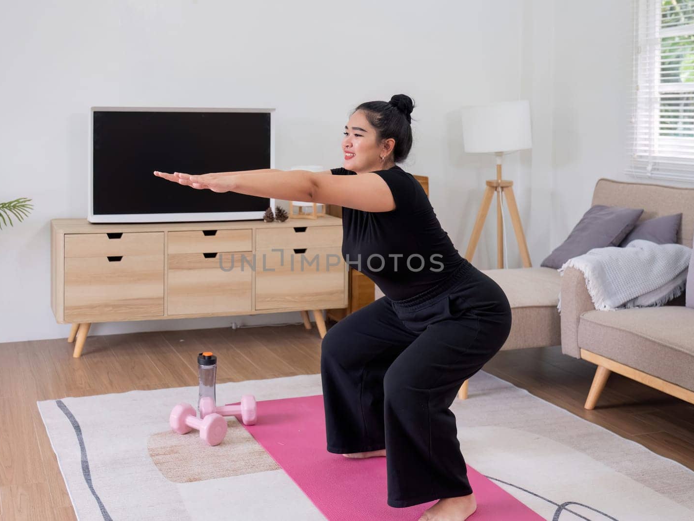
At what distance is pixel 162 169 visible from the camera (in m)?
4.05

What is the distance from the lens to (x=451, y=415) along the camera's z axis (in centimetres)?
224

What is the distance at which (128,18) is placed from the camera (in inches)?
167

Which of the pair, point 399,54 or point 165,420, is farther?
point 399,54

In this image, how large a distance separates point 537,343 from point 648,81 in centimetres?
174

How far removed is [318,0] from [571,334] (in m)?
2.49

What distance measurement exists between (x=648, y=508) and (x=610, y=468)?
290 millimetres

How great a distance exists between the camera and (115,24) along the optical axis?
4217mm

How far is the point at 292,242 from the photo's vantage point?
4.18m

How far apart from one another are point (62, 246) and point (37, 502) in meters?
1.69

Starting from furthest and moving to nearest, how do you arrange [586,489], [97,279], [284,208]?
[284,208]
[97,279]
[586,489]

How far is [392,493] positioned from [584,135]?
3.16 m

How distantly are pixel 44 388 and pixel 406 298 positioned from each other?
183 cm

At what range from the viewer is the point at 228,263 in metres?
4.06

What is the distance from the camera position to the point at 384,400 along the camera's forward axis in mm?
2241

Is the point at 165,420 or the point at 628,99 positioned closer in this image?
the point at 165,420

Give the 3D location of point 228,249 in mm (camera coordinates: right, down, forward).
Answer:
(-596, -56, 4058)

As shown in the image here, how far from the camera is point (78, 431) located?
2.85 meters

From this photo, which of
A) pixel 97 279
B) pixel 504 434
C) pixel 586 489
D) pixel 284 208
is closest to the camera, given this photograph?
pixel 586 489

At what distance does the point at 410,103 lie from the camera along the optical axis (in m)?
2.38

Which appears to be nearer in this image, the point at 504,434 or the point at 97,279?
the point at 504,434

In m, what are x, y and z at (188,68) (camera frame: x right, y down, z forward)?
(-0.86, -1.04, 4.38)

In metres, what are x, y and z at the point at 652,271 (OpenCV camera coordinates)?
(1.21, 0.04, 3.24)
